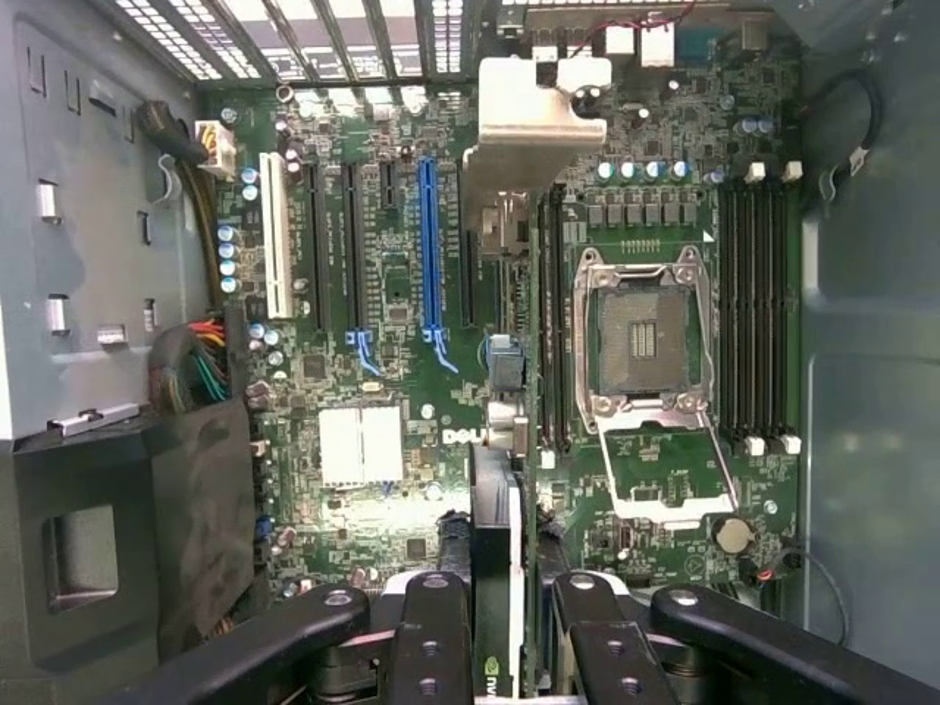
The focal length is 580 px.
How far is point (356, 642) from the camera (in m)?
0.092
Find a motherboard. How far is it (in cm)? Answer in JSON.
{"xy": [376, 309], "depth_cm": 31.8}
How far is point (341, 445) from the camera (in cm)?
31.7
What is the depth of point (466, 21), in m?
0.247
